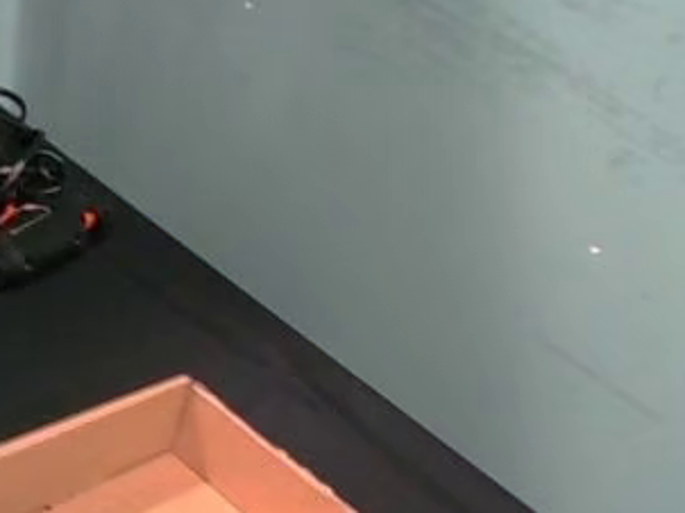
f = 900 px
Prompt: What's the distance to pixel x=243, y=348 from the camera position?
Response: Around 19.1 inches.

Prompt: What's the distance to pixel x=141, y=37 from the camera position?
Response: Around 37.8 inches.

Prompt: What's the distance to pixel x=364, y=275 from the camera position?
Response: Around 32.7 inches.

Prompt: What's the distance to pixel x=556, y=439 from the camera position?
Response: Around 28.9 inches.

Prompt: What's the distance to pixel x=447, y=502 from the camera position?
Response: Around 16.9 inches.

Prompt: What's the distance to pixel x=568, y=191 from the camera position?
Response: Around 27.2 inches.

